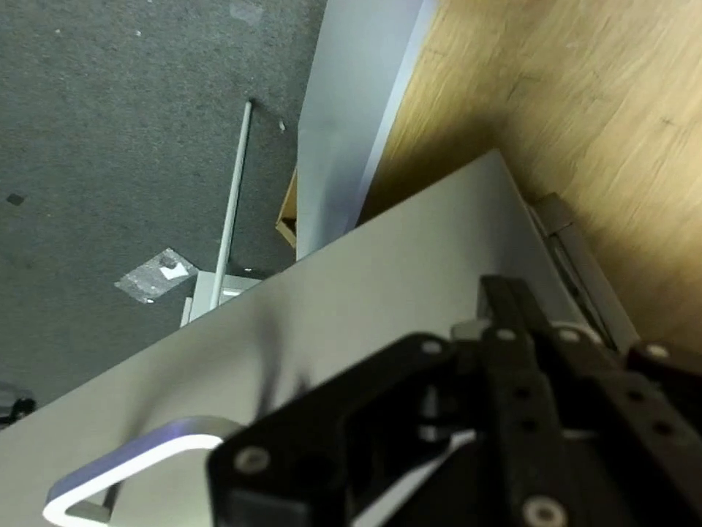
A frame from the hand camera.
which one closer to camera, the spot at 407,337 or the spot at 272,454?
the spot at 272,454
which one closer to camera, the spot at 498,295 or the spot at 230,444?
the spot at 230,444
Tell me the distance from the viewpoint to the spot at 533,397. Answer in cm.
approximately 9.3cm
From the spot at 272,454, how far is the spot at 548,414 (cm)?
approximately 4.6cm
So how far away from us is the spot at 297,427 in this picture (cm)?
approximately 9.4cm
